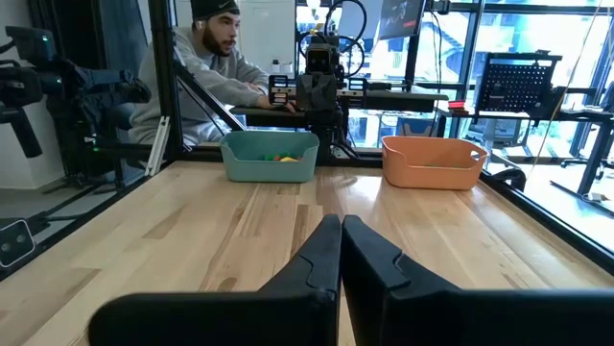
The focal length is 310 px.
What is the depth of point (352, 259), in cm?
8.2
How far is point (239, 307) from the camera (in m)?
0.036
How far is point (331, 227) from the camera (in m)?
0.094
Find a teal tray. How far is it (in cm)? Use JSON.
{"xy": [247, 145], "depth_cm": 72.5}
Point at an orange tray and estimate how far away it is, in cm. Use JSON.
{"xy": [427, 160], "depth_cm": 74.1}
